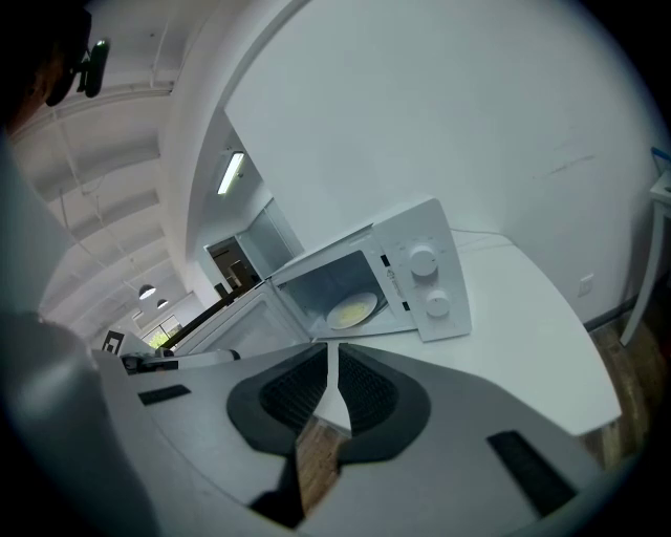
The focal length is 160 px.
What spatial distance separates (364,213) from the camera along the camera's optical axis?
2.073ft

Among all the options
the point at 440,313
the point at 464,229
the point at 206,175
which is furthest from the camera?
the point at 206,175

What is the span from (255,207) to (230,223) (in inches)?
39.28

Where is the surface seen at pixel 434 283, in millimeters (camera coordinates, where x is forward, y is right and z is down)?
(213, 150, 23)

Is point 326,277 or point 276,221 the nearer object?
point 326,277

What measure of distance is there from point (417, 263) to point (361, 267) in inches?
16.04

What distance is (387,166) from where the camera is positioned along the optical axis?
0.500 metres

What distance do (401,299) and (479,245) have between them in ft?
1.370

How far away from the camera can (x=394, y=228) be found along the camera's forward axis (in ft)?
0.670

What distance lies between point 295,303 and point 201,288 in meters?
4.865

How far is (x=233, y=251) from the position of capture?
407.2cm

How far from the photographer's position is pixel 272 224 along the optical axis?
11.993ft

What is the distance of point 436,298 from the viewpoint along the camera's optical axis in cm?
21.1

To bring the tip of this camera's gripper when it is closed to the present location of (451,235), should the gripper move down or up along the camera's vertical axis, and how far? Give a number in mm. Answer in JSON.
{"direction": "up", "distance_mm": 96}

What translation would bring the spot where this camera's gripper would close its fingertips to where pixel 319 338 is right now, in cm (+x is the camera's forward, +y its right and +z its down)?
(38.6, -4.1, 17.7)

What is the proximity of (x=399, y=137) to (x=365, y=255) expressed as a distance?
0.481 m

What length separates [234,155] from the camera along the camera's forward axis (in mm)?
2057

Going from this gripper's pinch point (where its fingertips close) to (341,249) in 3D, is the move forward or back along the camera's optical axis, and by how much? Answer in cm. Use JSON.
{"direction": "forward", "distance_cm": 18.7}

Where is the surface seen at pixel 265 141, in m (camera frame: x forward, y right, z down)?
(0.657, -0.356, -0.664)

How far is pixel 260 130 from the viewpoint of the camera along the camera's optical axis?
0.635 meters

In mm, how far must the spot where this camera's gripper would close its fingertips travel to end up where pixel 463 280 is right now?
218

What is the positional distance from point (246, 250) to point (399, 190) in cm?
463.3

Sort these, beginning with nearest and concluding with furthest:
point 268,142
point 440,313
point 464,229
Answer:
1. point 440,313
2. point 464,229
3. point 268,142

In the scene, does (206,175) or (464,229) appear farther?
(206,175)

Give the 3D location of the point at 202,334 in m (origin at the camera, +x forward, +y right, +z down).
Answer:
(0.273, -0.287, 0.144)

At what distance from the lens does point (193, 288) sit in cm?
381.5

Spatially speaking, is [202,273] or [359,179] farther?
[202,273]
